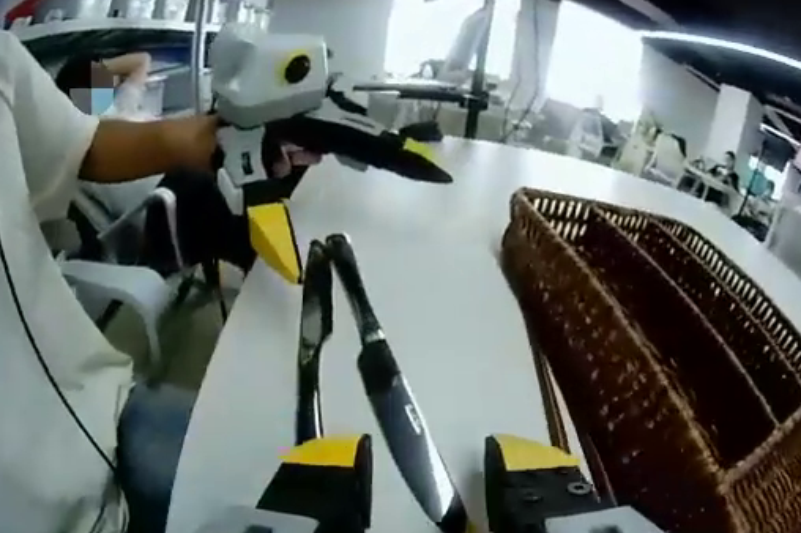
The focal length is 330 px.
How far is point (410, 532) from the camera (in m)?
0.098
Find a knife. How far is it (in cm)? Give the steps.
Pixel: (394, 406)
Edge pixels: (371, 404), (409, 387)
Size in the image = sqrt((409 - 371)^2 + (404 - 387)^2) = 42 px
Actual size ≈ 1.9 cm
Depth = focal length * actual size / size in the image = 330 * 1.9 / 42 = 14.9 cm
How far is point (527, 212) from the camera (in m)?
0.225
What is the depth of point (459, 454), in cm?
12.7
